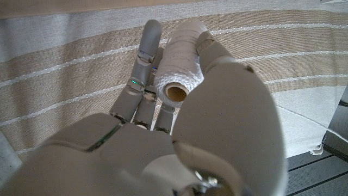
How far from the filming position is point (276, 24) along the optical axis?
0.479 metres

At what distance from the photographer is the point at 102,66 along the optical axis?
0.390m

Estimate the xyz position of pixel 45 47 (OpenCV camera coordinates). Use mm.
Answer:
(-366, -144, 349)

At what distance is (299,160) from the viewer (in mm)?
1366

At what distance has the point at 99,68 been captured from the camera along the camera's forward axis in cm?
39.0

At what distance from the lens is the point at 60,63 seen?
0.366 meters

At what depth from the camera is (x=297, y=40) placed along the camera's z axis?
1.702 feet

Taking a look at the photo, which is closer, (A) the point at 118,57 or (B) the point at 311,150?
(A) the point at 118,57

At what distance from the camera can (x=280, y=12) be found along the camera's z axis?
0.469 metres

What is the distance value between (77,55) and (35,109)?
21.4 centimetres

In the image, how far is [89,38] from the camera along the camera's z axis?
1.192 feet

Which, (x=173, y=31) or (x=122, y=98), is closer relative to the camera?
(x=122, y=98)

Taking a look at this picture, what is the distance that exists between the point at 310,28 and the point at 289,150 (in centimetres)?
61.6

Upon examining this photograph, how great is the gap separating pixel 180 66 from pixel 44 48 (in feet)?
1.523

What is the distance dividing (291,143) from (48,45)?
1.193 meters

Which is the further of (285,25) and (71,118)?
(285,25)

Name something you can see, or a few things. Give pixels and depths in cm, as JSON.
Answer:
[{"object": "spool", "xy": [181, 60], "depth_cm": 10.7}]

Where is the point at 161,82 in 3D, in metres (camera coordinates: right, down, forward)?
(-0.009, -0.015, 0.110)
